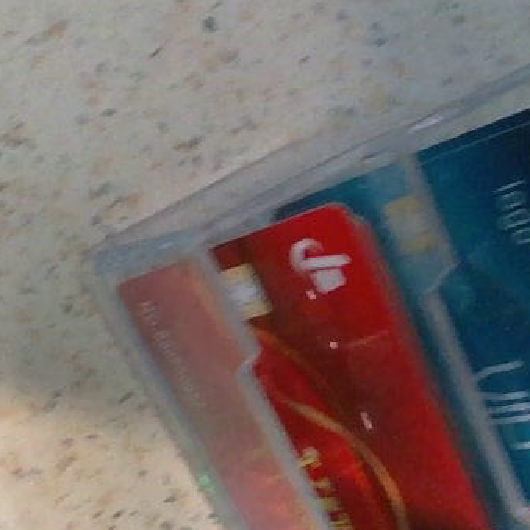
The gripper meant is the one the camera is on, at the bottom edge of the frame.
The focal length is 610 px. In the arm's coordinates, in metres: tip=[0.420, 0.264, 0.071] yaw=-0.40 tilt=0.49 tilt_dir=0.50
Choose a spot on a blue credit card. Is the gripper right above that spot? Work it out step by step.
Blue credit card: at (529, 300)
Spot straight below the gripper: (164, 407)
Error right in the picture ≈ 0.060 m
Error up in the picture ≈ 0.028 m
Picture right, in the arm's axes = (cos(yaw), sin(yaw)) = (cos(-0.40), sin(-0.40)) = (0.921, -0.389)
Picture up, in the arm's axes = (-sin(yaw), cos(yaw)) = (0.389, 0.921)
Move = error right × picture right + error up × picture up = 0.060 × (0.921, -0.389) + 0.028 × (0.389, 0.921) = (0.066, 0.002) m
Goal = tip + move = (0.420, 0.264) + (0.066, 0.002) = (0.486, 0.266) m
Length of the move = √(0.066² + 0.002²) = 0.066 m
Lined up (within 0.02 m)? 0.066 ≥ 0.02, so no
